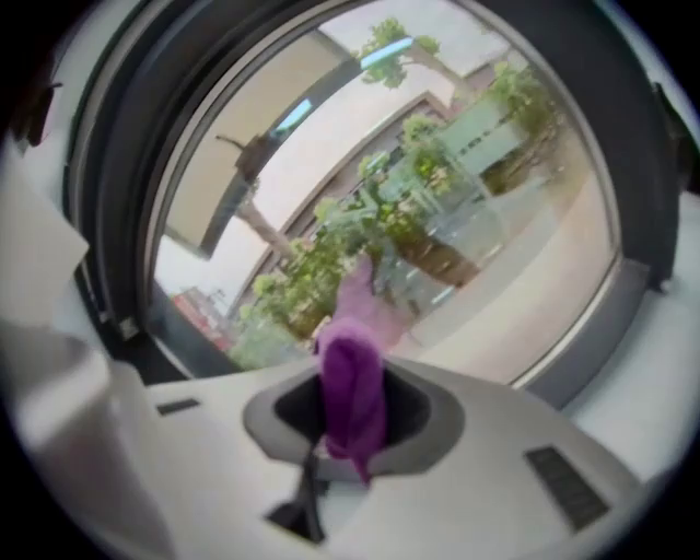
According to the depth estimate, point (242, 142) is 316 mm from the camera.
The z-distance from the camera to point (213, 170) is 332 mm.
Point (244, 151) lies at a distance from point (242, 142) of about 26 mm.
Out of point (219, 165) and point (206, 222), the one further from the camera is point (206, 222).
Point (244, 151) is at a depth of 329 mm.
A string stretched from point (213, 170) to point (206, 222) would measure 164 mm.
